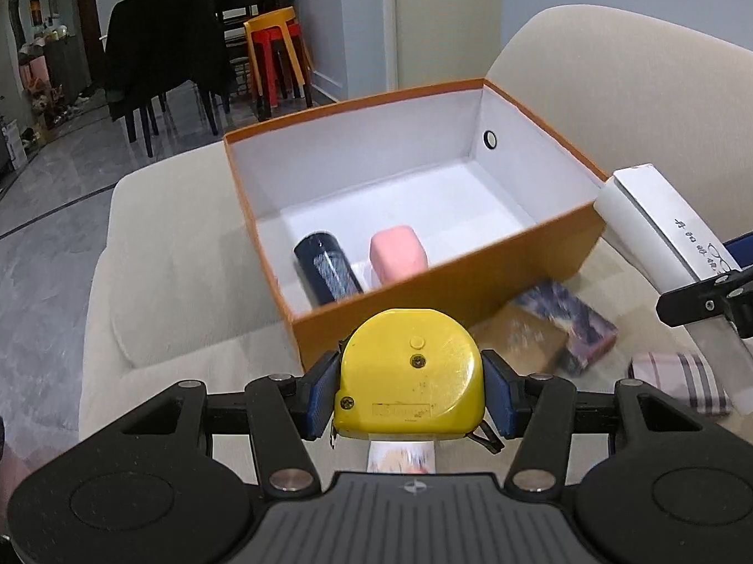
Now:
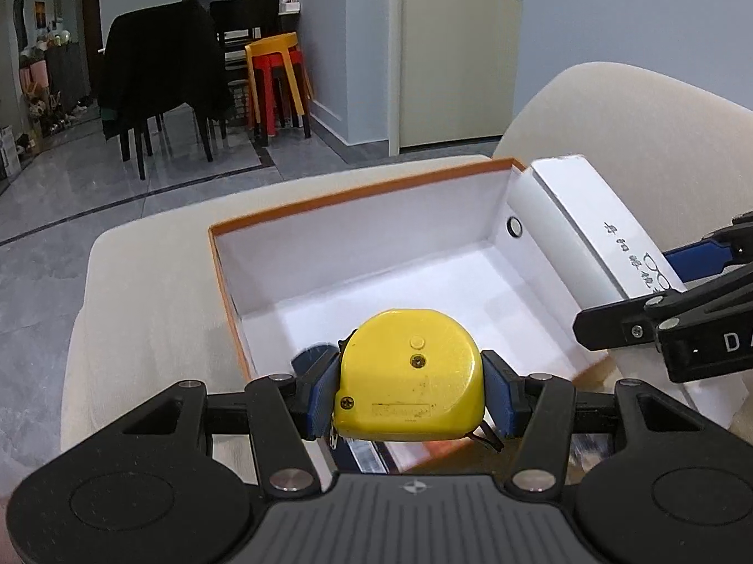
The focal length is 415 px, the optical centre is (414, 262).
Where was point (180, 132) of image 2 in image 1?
[184, 111]
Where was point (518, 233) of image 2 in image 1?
[493, 145]
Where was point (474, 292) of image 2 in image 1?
[457, 197]
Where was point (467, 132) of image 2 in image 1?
hidden
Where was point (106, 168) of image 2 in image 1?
[113, 151]
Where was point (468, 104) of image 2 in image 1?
[464, 66]
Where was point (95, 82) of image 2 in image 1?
[98, 69]
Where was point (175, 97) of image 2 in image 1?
[178, 75]
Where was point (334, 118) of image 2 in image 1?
[335, 85]
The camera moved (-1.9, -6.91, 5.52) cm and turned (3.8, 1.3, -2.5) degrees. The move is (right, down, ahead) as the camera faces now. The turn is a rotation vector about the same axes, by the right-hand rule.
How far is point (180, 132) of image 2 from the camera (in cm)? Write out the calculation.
In image 1: (184, 111)
Lens distortion: too large to triangulate
Estimated depth: about 226.9 cm
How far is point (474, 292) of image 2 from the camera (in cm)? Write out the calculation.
In image 1: (457, 197)
Lens distortion: small
Without the rotation = (457, 197) rotated by (-3.8, -1.3, 2.5) degrees = (449, 227)
Shift in y = 227 - 292 = -65 px
Pixels from centre = 227 - 262 = -35 px
Depth = (focal length * move down - pixels from centre * move ahead) / shift = (415 * (-6.91) - (-35) * 5.52) / (-65) = (-2867.65 - (-193.2)) / (-65) = -2674.45 / (-65) = 41.1 cm
